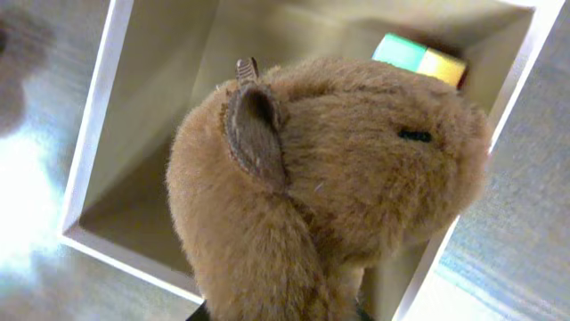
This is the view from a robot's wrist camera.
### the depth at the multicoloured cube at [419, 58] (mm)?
Approximately 170 mm.

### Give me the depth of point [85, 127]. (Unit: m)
Approximately 0.15 m.

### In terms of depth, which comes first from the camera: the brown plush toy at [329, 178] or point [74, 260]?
The brown plush toy at [329, 178].

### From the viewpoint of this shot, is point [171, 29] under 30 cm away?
Yes.

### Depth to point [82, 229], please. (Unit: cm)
Approximately 15 cm.

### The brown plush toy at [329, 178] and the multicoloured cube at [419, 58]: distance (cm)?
Approximately 14 cm.

